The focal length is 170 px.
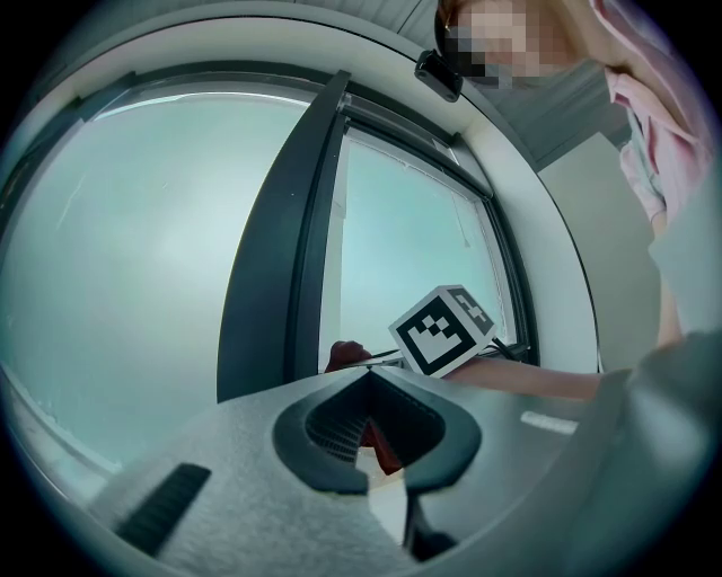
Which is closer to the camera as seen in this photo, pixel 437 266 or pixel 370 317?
pixel 370 317

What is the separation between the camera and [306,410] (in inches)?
2.37

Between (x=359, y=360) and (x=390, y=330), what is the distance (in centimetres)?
10.5

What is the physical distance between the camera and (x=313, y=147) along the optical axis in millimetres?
283

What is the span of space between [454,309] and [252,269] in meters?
0.221

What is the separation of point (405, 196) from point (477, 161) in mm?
818

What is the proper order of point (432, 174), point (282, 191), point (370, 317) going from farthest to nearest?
point (432, 174) → point (370, 317) → point (282, 191)

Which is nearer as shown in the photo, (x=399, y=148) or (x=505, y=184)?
(x=399, y=148)

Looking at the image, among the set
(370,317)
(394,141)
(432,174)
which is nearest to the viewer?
(370,317)

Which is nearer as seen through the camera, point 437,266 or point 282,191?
point 282,191

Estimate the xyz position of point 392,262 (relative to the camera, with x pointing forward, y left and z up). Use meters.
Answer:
(0.425, -0.070, 0.063)

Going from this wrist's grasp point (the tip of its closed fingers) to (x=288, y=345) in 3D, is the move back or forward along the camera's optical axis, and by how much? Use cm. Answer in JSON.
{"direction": "forward", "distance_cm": 8.5}

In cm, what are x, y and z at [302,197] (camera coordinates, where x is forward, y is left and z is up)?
(24.3, 9.7, 14.1)

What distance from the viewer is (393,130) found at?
1.536ft

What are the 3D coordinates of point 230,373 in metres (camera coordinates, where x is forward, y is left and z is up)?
(0.146, 0.146, -0.095)

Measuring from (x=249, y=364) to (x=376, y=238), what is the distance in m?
0.374

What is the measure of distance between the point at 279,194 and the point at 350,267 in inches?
7.96

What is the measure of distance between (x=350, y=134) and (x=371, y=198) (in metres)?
0.305

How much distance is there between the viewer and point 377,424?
95 millimetres

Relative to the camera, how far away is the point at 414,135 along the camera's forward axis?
50.3cm

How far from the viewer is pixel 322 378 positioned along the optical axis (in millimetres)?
92

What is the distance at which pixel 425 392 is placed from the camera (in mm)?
73

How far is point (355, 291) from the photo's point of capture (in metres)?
0.362

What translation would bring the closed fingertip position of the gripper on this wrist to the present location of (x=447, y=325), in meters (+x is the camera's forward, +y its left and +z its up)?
(0.017, -0.058, 0.023)

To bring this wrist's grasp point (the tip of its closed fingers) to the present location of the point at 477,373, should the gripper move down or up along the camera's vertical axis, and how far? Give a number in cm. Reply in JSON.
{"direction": "down", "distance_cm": 2.0}

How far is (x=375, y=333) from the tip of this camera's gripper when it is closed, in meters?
0.248

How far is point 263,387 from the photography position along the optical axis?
157 mm
